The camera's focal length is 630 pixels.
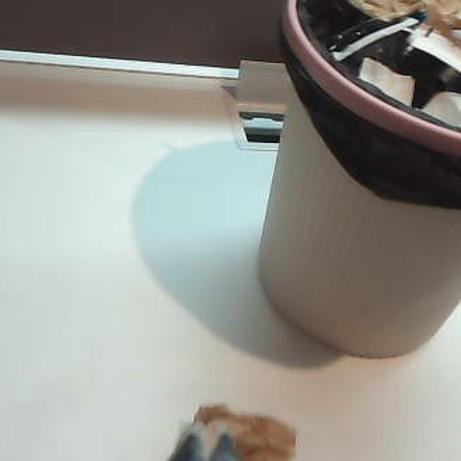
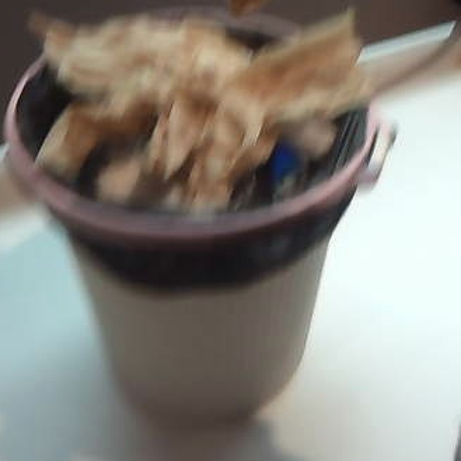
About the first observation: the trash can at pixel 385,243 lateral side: Right.
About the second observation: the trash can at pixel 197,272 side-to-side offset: Left 1.4 inches.
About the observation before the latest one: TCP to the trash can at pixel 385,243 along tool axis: 12.7 inches.
